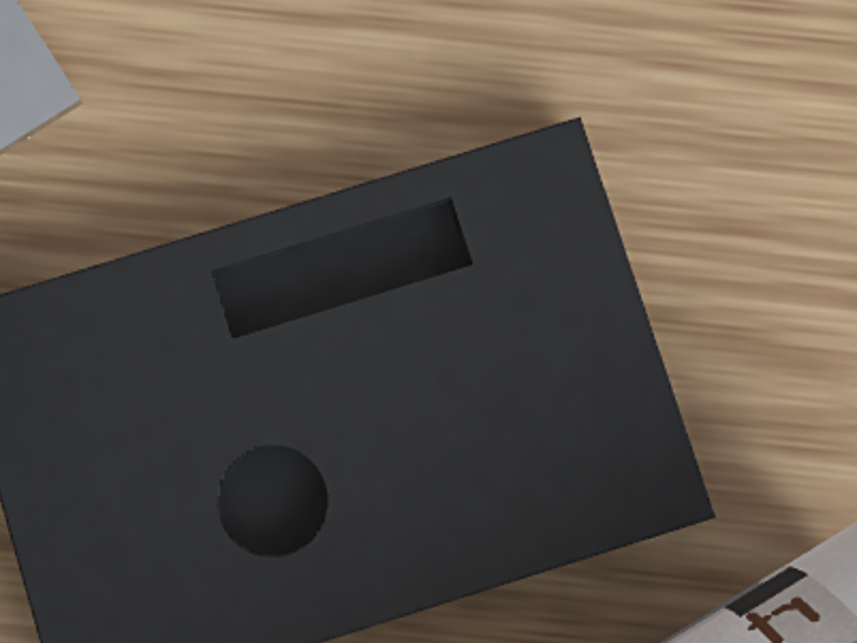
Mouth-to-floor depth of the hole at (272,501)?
0.008m
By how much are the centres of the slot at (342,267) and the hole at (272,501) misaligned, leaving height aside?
0.041m
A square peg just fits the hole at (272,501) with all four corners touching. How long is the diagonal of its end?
0.019m
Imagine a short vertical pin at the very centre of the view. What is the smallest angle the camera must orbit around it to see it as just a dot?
6 degrees
